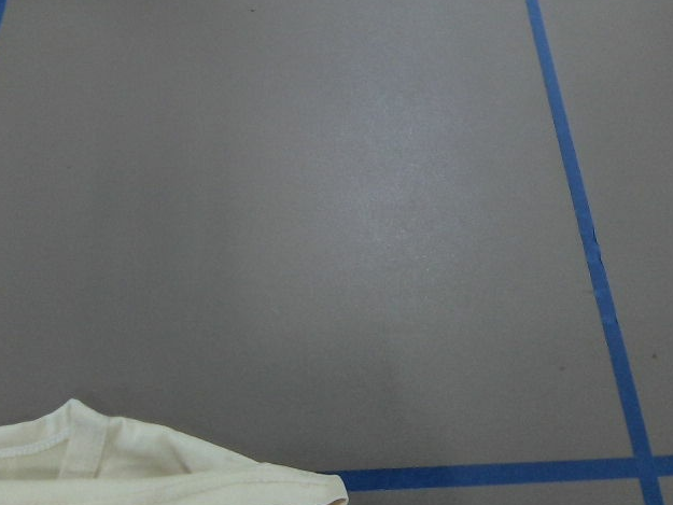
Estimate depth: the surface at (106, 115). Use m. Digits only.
0.329
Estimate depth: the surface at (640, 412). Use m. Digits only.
0.270
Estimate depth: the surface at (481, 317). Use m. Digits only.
0.287
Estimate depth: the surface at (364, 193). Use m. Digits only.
0.315
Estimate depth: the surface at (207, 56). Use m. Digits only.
0.351
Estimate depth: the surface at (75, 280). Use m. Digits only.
0.285
